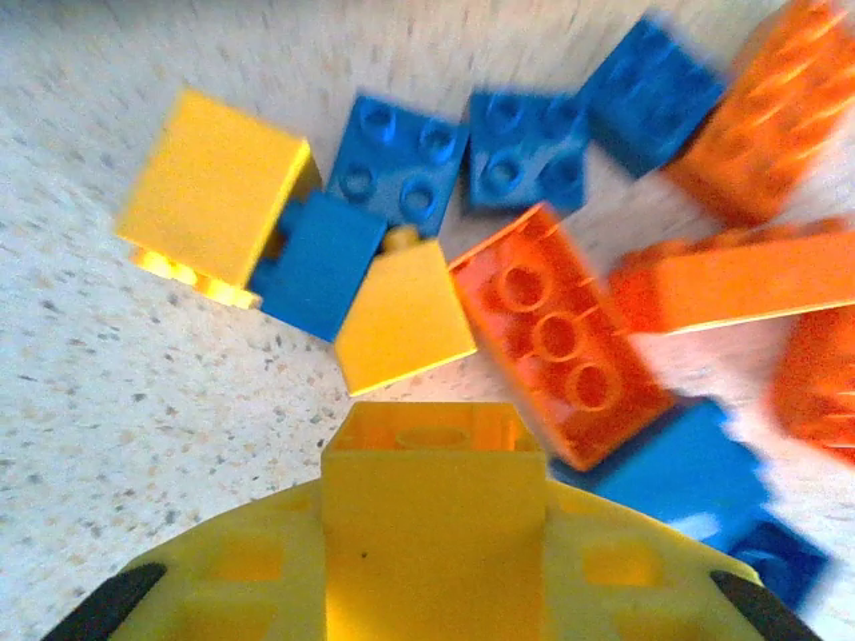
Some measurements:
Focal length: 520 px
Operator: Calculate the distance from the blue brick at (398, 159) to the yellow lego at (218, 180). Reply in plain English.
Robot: The real-world distance between the blue brick at (398, 159) and the yellow lego at (218, 180) is approximately 4.4cm.
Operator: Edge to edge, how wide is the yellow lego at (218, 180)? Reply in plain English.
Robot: In reality, the yellow lego at (218, 180) is 3.2cm wide.
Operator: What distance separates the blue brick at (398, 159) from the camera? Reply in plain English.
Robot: The blue brick at (398, 159) is at a depth of 13.4cm.
